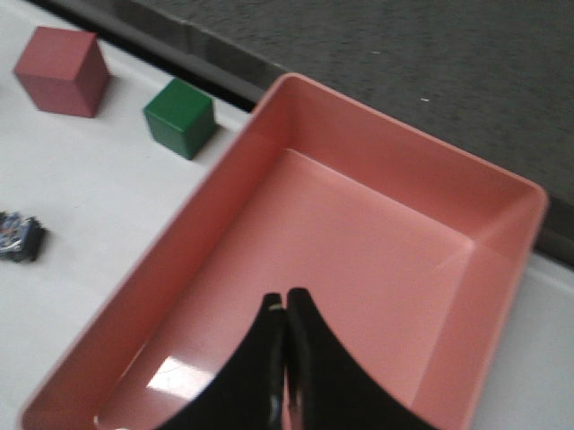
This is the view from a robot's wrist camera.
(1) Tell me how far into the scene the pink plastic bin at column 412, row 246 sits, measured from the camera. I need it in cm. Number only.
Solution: 43.0
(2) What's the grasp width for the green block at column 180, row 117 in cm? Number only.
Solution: 6.5
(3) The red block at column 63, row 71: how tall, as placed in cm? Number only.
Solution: 6.1
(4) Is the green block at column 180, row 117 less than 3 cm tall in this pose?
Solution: no
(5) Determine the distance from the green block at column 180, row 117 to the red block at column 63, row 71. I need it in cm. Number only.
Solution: 11.9
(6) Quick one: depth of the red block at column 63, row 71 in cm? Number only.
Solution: 42.2
